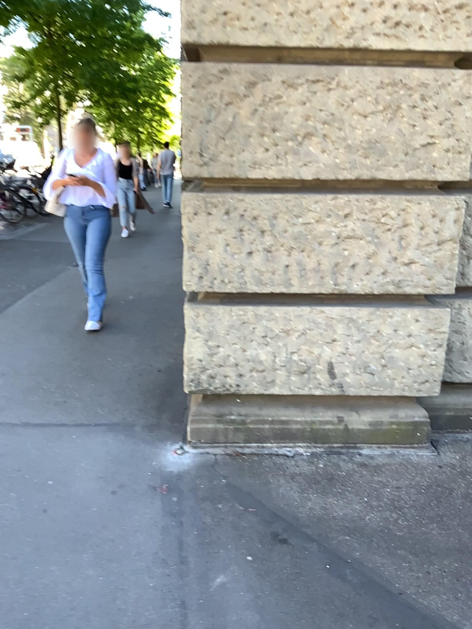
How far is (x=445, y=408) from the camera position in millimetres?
2672

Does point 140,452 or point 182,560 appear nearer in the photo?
point 182,560

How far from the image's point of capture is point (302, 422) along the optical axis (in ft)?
8.59

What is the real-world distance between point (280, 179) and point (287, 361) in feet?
2.76

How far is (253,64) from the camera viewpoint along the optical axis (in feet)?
7.04

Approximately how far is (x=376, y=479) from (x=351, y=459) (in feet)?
0.55

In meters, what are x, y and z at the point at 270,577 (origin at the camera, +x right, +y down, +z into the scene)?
(0.12, 0.91, 1.82)

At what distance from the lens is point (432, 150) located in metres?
2.24

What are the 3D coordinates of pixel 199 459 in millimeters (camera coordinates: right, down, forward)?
(-181, 700, 2512)

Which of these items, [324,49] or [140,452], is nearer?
[324,49]

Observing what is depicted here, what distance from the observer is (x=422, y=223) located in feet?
7.67

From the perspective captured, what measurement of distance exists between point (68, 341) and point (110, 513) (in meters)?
2.12

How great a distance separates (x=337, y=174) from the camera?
226 cm

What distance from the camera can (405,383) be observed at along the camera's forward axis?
256 cm

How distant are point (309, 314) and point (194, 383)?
25.1 inches

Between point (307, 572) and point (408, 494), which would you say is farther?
point (408, 494)

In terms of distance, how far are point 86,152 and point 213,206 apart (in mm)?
2415

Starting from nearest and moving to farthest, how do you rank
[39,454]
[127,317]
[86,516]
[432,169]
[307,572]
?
1. [307,572]
2. [86,516]
3. [432,169]
4. [39,454]
5. [127,317]

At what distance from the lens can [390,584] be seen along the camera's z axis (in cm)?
181

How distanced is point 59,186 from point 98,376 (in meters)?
1.82

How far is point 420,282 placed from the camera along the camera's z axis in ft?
7.92

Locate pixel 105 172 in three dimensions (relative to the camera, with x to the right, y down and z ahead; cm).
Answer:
(-108, -116, 434)

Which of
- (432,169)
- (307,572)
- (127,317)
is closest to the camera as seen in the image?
(307,572)
